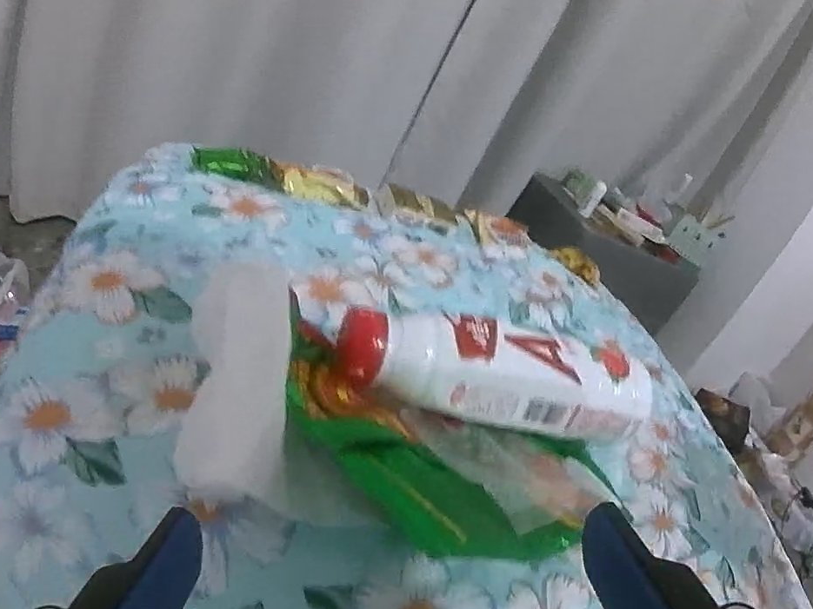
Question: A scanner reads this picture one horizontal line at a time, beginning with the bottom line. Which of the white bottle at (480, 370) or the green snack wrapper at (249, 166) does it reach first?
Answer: the white bottle

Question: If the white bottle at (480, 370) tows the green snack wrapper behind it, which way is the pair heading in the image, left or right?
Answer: right

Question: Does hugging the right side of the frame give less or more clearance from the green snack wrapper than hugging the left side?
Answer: more

